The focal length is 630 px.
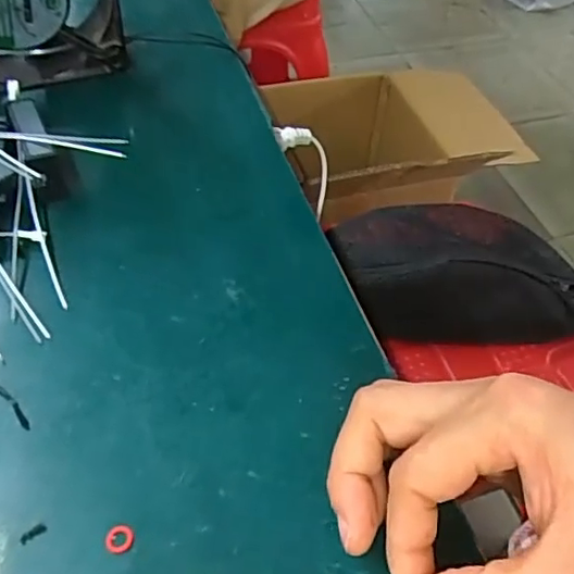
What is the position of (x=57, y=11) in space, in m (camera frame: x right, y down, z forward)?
(-0.131, -0.158, 0.364)

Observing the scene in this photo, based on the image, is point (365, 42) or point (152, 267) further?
point (365, 42)

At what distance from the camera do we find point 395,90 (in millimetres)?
1098

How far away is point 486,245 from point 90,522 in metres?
0.432

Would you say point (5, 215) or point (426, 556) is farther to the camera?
point (5, 215)

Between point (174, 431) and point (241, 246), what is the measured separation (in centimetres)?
10.4

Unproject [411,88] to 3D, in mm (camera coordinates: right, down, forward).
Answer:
(208, -331, 1026)

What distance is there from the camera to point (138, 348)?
0.951ft

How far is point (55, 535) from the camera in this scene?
0.784 ft

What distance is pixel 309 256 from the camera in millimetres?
325

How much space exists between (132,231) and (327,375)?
0.129 meters

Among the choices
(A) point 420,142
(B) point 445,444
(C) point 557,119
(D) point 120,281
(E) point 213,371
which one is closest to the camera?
(B) point 445,444

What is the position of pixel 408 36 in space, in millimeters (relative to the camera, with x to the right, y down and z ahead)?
(379, -783, 1914)

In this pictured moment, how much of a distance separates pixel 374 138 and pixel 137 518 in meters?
1.013

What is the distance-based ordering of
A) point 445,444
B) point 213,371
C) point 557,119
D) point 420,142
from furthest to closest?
point 557,119 > point 420,142 > point 213,371 > point 445,444

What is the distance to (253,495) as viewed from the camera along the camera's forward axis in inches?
9.84

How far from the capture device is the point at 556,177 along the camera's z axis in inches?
60.32

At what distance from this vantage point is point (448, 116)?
3.362 feet

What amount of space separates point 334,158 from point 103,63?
2.598 feet

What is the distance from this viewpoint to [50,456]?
0.257 meters

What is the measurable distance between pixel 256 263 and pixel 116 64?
0.184 metres

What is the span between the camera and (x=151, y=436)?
0.863ft
